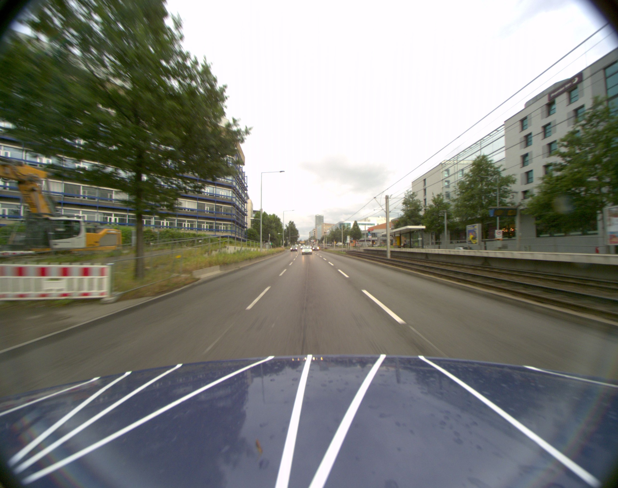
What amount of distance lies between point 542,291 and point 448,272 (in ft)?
16.6

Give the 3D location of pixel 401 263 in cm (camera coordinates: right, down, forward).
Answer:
(792, 153, 1888)

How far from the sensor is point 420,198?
2528 inches

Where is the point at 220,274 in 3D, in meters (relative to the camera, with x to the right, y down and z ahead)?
(-5.09, 1.57, 12.28)

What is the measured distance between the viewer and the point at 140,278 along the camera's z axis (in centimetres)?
820

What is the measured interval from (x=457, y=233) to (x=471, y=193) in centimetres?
2506

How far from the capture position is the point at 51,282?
5565mm

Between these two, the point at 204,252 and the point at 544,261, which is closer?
the point at 544,261

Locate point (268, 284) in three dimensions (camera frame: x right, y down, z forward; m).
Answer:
(-1.82, 1.67, 9.52)

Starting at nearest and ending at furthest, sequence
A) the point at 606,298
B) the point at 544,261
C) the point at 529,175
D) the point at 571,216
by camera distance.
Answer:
the point at 606,298
the point at 544,261
the point at 571,216
the point at 529,175

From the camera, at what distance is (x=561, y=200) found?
62.4 feet

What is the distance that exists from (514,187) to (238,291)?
153ft

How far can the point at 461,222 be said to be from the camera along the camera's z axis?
42005 mm

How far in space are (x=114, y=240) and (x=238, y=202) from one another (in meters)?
41.9

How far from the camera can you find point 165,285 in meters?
8.23

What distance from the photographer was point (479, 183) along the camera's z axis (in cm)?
3289

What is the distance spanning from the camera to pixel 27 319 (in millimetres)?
5103

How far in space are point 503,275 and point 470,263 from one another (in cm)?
717

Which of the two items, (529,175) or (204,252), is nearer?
(204,252)

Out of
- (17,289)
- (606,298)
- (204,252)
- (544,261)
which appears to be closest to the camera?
(17,289)

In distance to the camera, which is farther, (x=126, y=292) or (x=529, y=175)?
(x=529, y=175)

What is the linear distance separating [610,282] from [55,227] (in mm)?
26440

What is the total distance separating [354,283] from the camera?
9.06m
